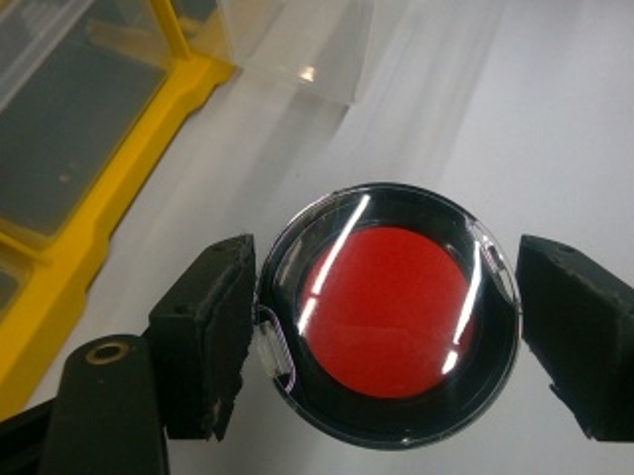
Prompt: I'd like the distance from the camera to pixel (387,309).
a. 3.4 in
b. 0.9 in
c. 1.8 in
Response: a. 3.4 in

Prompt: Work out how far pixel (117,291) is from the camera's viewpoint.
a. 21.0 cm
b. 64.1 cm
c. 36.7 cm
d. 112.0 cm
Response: a. 21.0 cm

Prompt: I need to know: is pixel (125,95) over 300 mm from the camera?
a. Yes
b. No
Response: b. No

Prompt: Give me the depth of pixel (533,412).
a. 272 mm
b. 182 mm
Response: b. 182 mm

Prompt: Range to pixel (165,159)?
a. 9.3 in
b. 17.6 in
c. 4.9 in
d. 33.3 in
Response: a. 9.3 in

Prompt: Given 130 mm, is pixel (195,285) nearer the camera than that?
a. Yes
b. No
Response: a. Yes

